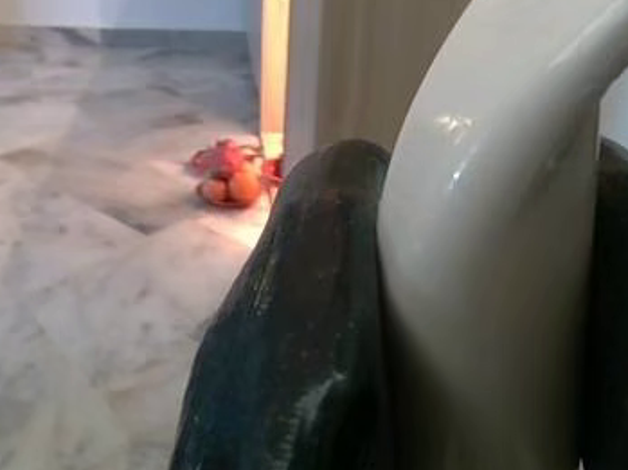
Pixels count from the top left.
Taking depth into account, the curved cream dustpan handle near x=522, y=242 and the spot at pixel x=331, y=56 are 0.98m apart.
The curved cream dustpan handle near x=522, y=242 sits 0.06m from the camera.
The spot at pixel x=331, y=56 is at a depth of 1.00m.
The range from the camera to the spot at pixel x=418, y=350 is 0.06m.
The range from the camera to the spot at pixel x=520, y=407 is 0.07m.
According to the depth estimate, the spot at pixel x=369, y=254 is 0.06m from the camera.
